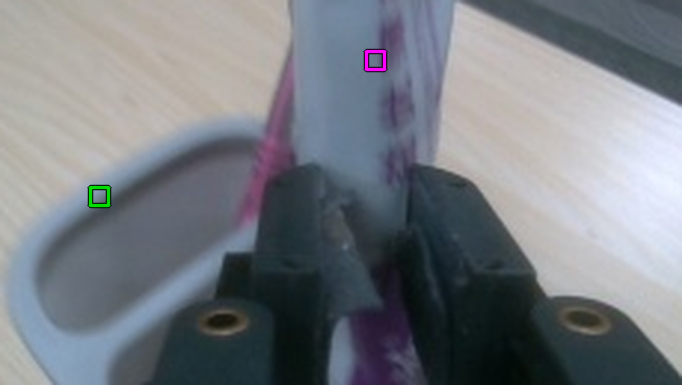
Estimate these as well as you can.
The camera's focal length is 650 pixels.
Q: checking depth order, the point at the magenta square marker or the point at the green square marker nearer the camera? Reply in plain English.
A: The point at the magenta square marker and the point at the green square marker differ in depth, and the closer of them is the point at the magenta square marker.
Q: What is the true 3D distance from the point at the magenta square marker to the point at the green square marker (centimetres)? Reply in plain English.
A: The point at the magenta square marker and the point at the green square marker sit about 8.1 centimeters from each other.
